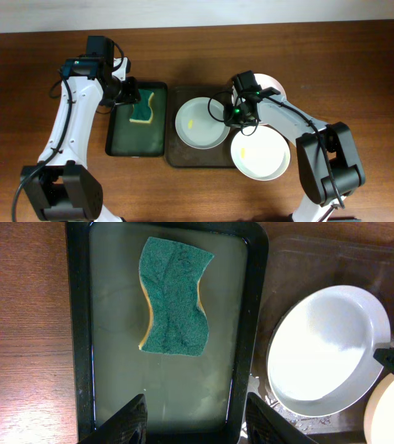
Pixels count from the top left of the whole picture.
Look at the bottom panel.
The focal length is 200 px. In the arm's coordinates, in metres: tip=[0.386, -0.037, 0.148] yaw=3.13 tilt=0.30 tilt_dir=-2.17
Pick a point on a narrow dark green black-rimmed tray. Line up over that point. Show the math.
Narrow dark green black-rimmed tray: at (80, 346)
Going straight down, the gripper lands at: (176, 340)
Offset right in the picture ~ -0.098 m
Offset up in the picture ~ -0.004 m
Picture right, in the arm's axes = (cos(yaw), sin(yaw)) = (cos(3.13), sin(3.13)) = (-1.000, 0.012)
Picture up, in the arm's axes = (-sin(yaw), cos(yaw)) = (-0.012, -1.000)
Move = offset right * picture right + offset up * picture up = -0.098 * (-1.000, 0.012) + (-0.004) * (-0.012, -1.000) = (0.098, 0.003) m
Goal = tip + move = (0.386, -0.037) + (0.098, 0.003) = (0.484, -0.034) m
Length of the move = sqrt(0.098**2 + 0.003**2) = 0.098 m
Lined up before the move (within 0.02 m)? 0.098 >= 0.02, so no
